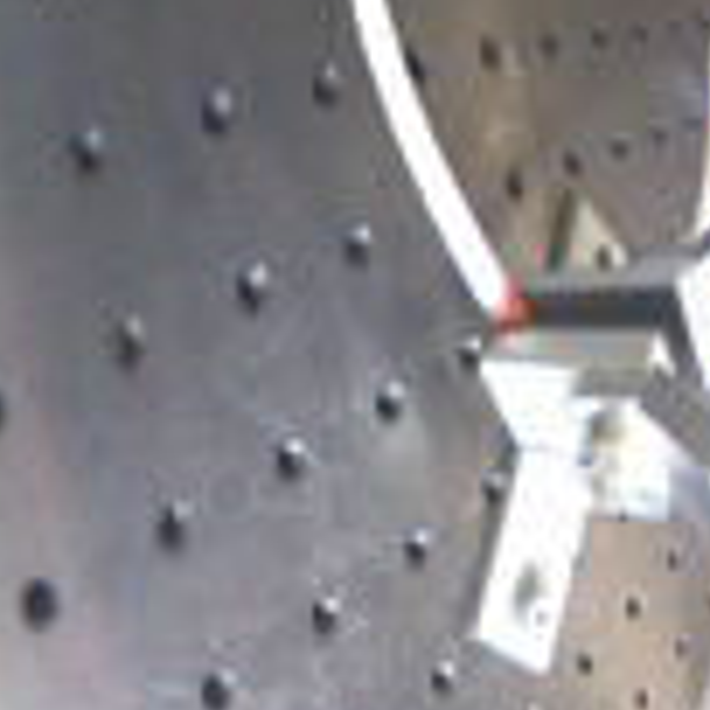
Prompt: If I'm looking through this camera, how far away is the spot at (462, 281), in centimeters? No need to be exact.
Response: Close to 16 centimeters.

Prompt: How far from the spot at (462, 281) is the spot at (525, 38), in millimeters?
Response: Somewhere around 54 millimeters.

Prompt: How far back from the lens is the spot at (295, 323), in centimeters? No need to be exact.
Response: Depth: 13 centimeters.

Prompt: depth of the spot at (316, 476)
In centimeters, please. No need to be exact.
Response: Approximately 14 centimeters.

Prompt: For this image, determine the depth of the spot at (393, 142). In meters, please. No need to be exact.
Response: Roughly 0.15 meters.

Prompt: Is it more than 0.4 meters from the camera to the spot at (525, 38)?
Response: No.

